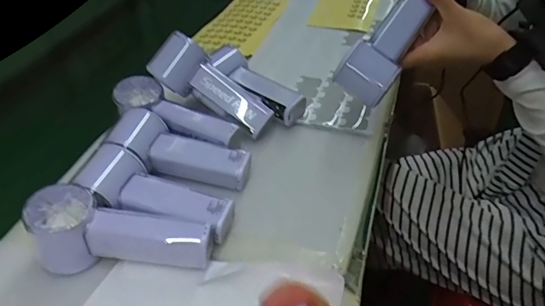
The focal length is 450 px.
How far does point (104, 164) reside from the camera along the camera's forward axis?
42.4cm

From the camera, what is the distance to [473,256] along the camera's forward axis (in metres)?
0.639

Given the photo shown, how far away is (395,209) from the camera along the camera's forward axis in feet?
2.203

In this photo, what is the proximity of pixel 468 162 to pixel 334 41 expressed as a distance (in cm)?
33.3

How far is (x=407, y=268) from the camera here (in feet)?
2.394

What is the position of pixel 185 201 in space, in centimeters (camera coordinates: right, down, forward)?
(-8.0, 4.5, 41.3)

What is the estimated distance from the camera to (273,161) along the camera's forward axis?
1.628 ft

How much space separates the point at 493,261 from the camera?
628mm

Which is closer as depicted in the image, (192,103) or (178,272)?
(178,272)

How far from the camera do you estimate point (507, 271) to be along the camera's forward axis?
2.052ft

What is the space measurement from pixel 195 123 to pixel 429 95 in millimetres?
869

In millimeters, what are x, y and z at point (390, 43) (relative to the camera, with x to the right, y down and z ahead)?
(127, -117, 478)

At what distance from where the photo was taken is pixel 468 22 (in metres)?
0.449

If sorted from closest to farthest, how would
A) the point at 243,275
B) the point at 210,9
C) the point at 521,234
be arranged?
the point at 243,275, the point at 521,234, the point at 210,9

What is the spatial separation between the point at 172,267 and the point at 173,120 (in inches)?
7.00

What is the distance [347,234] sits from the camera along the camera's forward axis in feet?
1.384

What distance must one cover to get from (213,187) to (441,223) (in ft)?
1.231

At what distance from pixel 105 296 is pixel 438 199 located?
0.492 metres

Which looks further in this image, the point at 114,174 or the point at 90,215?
the point at 114,174

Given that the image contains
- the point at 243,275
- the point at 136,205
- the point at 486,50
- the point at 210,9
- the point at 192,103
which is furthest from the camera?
the point at 210,9

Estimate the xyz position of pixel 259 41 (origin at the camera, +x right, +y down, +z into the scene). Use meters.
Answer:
(-0.020, -0.174, 0.694)

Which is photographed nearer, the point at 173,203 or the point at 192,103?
the point at 173,203

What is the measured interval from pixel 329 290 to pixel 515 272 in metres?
0.411
